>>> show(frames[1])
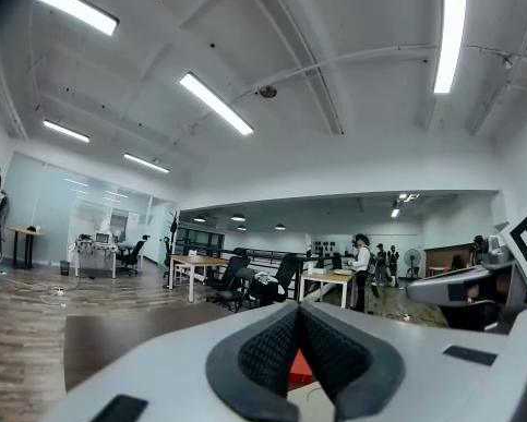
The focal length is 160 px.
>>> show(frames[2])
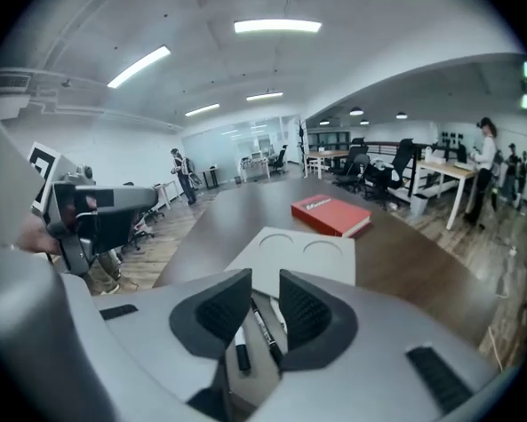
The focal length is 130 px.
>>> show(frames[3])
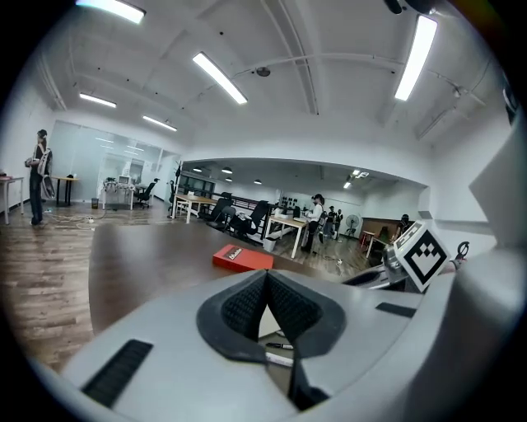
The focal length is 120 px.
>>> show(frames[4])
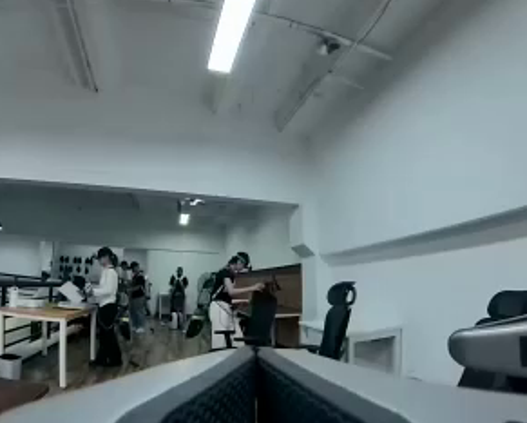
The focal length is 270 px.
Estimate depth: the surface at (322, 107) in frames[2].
3.29 metres
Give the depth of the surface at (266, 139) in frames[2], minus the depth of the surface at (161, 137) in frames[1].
1.22 metres
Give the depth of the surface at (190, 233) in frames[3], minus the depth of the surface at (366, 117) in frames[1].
-1.50 metres
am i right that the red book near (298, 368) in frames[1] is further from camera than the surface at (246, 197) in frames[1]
no
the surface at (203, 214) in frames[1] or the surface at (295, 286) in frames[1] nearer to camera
the surface at (295, 286) in frames[1]
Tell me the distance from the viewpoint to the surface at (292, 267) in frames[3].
0.60 metres
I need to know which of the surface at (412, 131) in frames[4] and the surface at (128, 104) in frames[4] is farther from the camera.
the surface at (128, 104) in frames[4]
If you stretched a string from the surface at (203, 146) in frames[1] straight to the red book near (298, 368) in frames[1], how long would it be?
4.68 metres
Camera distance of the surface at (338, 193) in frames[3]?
4.68 metres
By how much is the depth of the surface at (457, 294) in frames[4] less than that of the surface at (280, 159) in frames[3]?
1.09 metres
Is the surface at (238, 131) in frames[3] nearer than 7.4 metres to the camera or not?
yes
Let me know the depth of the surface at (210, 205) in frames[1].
4.44 metres
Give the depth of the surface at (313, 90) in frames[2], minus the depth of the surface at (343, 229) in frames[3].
-1.41 metres
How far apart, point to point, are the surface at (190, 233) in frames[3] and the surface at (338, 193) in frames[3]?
5.39 metres
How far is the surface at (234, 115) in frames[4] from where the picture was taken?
3.32 metres
